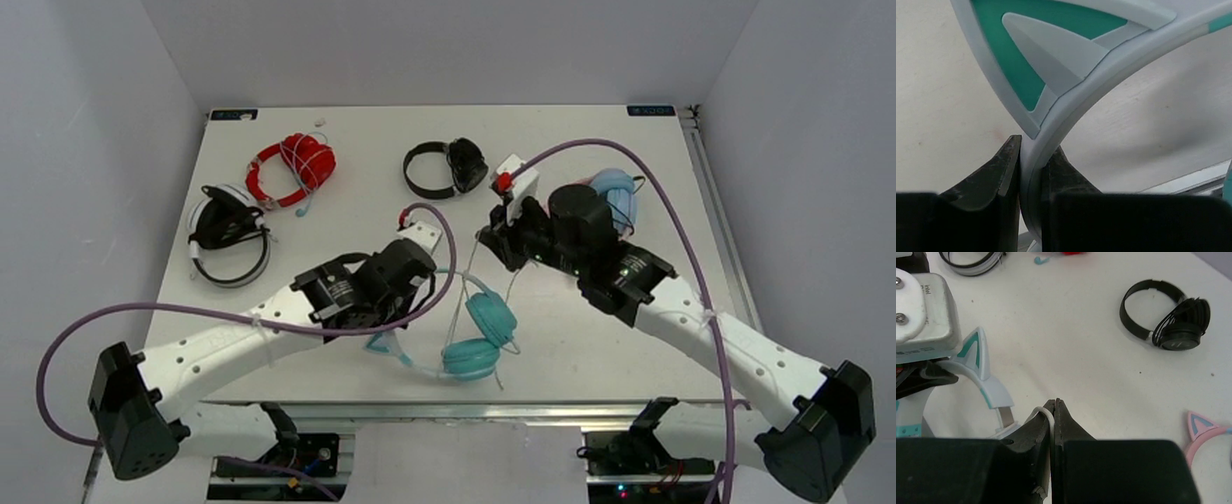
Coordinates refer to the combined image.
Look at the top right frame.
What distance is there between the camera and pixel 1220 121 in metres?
0.276

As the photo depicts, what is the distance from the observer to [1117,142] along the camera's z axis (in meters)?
0.288

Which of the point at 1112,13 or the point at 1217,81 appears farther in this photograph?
the point at 1217,81

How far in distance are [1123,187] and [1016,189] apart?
22.1 centimetres

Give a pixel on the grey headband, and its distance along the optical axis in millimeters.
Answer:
[1127,55], 75 millimeters

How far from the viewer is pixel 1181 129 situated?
0.280 m

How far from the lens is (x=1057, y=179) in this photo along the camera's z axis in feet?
0.299

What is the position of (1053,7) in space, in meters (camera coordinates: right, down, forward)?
(-0.003, -0.028, 0.070)

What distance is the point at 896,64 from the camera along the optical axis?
0.284 meters

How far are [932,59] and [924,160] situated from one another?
108 mm

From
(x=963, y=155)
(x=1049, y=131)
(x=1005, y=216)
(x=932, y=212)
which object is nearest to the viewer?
(x=932, y=212)

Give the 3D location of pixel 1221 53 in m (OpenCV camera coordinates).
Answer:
(0.135, -0.062, 0.260)

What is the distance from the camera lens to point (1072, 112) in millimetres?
88

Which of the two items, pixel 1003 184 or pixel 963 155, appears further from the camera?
pixel 963 155

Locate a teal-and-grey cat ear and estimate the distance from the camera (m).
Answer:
[1014,39], 0.075 m

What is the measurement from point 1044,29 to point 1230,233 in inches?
2.28

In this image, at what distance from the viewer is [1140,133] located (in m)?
0.284

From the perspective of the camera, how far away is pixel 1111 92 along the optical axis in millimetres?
276
